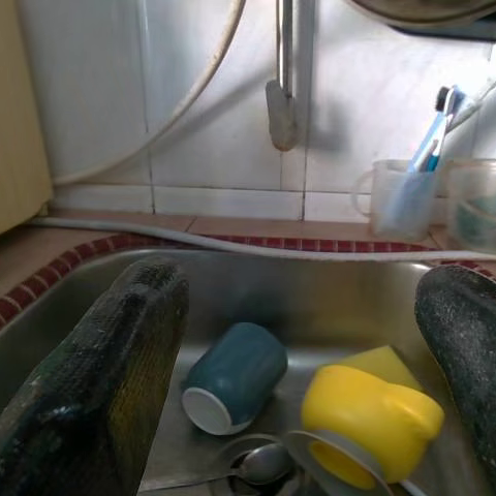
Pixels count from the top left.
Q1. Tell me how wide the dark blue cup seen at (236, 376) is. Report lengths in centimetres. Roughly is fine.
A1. approx. 8 cm

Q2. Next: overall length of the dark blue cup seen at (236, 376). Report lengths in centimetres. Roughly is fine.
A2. approx. 11 cm

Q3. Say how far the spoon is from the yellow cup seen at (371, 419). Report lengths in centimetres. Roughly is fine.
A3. approx. 13 cm

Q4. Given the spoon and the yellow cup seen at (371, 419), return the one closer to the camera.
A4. the yellow cup

